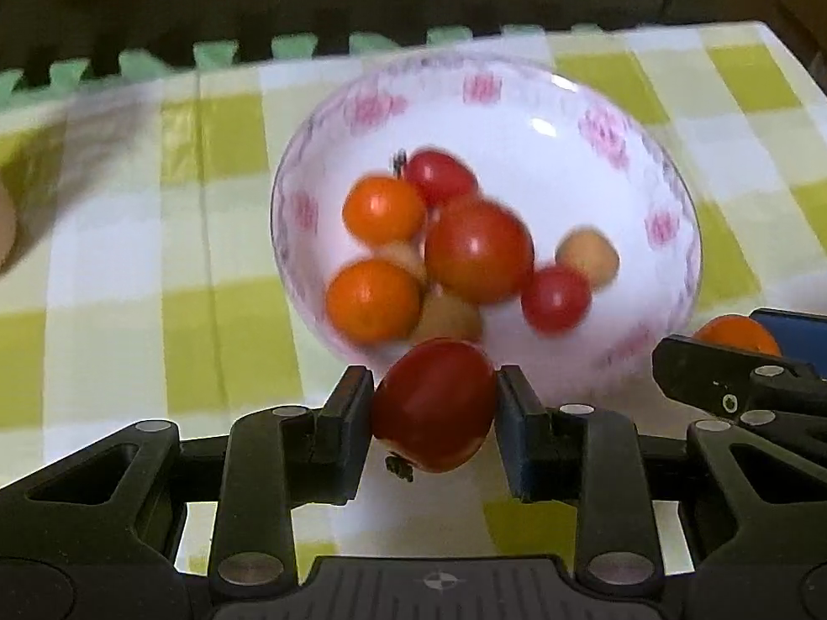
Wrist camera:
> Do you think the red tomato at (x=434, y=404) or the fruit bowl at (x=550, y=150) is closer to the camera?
the red tomato
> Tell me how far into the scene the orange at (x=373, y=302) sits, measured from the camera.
21.6 cm
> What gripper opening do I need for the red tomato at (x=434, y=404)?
2.8 cm
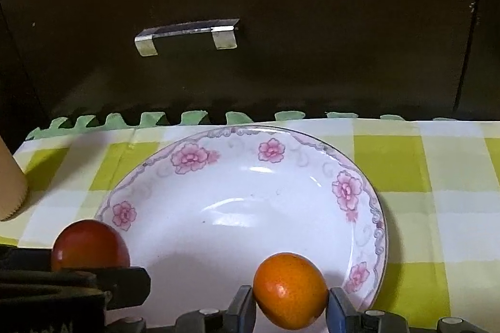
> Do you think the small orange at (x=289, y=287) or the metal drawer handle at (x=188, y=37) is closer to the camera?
the small orange
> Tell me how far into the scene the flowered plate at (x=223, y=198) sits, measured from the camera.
24.8 cm
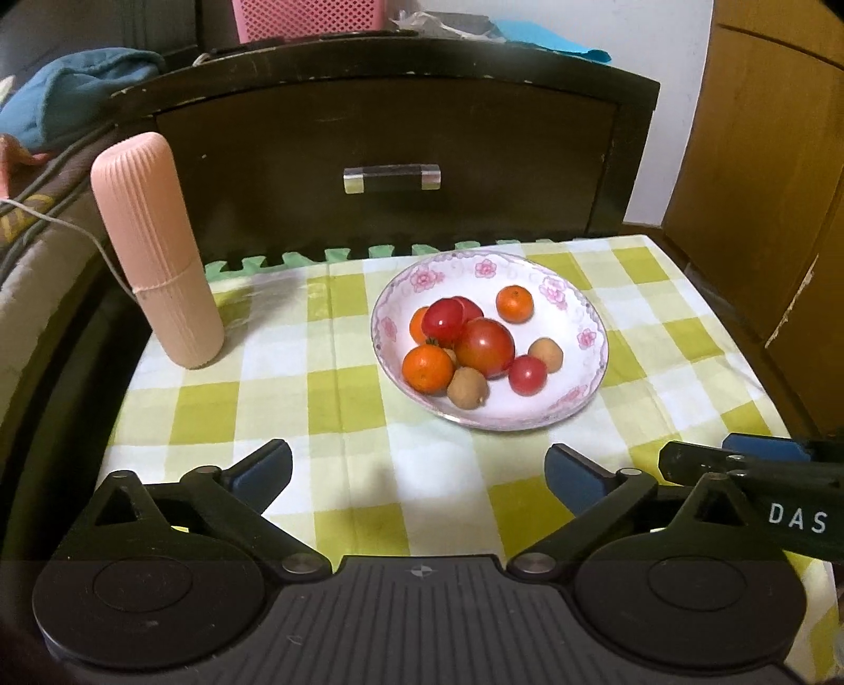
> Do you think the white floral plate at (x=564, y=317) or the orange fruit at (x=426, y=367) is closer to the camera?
the orange fruit
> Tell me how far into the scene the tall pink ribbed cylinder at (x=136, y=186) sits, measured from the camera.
17.2 cm
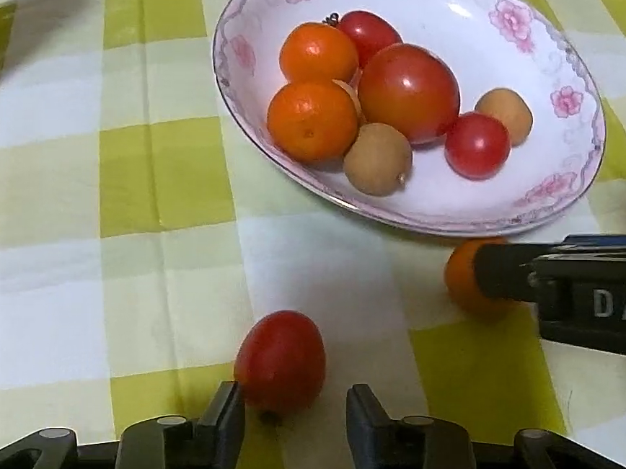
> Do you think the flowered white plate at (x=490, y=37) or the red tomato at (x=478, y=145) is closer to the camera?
the red tomato
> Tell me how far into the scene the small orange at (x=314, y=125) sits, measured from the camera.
18.7 cm
